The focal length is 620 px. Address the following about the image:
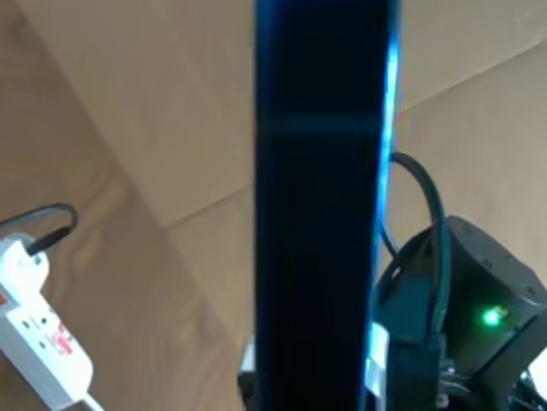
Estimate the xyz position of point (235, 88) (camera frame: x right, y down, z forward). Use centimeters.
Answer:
(-5.1, -16.2, 87.7)

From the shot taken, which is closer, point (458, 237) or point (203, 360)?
point (458, 237)

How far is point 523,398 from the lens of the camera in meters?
0.316

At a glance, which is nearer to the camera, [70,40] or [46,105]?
[46,105]

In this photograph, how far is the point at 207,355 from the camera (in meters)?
0.892

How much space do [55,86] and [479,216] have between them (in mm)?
620

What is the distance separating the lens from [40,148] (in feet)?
2.400

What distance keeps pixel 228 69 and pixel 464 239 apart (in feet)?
2.100

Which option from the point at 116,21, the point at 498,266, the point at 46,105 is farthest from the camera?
the point at 116,21

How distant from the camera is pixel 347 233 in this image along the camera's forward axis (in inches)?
2.06

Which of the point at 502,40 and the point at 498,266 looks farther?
the point at 502,40

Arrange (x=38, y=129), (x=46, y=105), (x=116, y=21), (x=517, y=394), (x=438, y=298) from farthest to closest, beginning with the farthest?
(x=116, y=21) → (x=46, y=105) → (x=38, y=129) → (x=517, y=394) → (x=438, y=298)

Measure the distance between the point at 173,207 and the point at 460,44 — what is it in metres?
0.474

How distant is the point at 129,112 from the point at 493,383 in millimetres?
732

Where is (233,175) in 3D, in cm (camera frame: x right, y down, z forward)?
(-5.8, -4.3, 92.3)

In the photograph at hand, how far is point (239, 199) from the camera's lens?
948 mm

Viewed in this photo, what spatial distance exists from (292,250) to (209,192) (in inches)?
35.02

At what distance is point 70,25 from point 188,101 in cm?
18.4

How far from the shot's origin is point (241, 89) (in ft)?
2.879

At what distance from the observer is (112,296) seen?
71.7 centimetres

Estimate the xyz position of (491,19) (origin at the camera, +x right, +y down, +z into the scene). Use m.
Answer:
(0.285, -0.241, 0.808)

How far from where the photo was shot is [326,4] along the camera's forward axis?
0.047m

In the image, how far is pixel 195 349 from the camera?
85.7 cm
